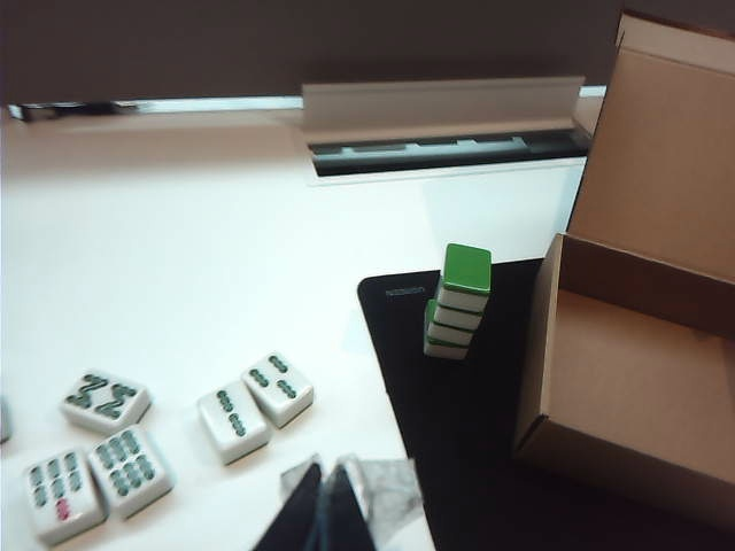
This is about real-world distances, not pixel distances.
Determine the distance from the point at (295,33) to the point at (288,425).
around 43 centimetres
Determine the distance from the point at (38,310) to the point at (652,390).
around 49 centimetres
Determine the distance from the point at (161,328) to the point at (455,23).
around 47 centimetres
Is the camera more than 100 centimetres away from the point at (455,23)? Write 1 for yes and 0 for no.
0
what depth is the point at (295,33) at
around 57 centimetres
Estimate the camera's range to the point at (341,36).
around 59 centimetres
